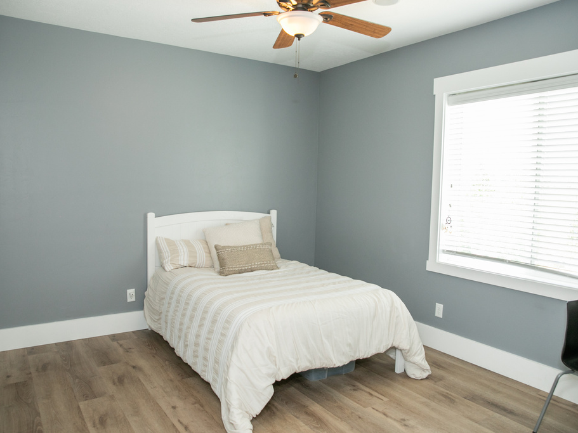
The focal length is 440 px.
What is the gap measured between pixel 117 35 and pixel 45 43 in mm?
562

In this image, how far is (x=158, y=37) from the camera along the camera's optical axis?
3711 millimetres

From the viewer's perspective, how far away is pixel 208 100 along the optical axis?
4.18m

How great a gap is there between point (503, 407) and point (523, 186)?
1.48 meters

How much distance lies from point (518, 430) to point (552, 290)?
3.08ft

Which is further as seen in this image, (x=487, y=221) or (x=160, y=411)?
(x=487, y=221)

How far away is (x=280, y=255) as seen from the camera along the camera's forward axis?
4.71 m

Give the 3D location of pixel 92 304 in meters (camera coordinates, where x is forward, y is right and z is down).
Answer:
(3.73, -1.68, 0.75)

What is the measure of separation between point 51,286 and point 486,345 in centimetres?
344

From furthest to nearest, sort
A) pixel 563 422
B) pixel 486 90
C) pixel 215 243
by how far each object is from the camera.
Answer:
pixel 215 243 → pixel 486 90 → pixel 563 422

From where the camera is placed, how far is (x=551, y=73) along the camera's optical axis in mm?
2845

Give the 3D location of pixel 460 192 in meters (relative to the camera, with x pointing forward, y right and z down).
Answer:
(3.50, 1.37, -0.19)

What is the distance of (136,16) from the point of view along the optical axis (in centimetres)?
322

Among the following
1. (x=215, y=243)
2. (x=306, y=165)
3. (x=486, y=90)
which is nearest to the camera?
(x=486, y=90)

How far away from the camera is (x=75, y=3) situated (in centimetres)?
300

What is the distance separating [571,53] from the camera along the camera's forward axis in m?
2.74

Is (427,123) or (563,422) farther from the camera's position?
(427,123)

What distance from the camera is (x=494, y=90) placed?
3.22 m

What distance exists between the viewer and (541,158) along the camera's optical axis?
297cm

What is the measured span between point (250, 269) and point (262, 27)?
6.33 ft

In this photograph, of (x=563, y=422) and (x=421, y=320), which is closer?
(x=563, y=422)

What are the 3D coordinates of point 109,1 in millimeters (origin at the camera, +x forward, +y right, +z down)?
(2957, -1217, -1457)

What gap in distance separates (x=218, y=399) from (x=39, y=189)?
217cm
